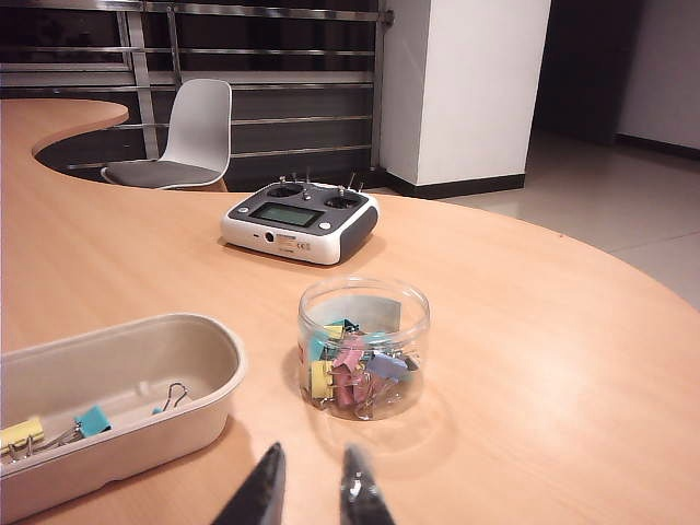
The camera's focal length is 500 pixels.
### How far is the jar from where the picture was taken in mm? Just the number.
344

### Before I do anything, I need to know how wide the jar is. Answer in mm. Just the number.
90

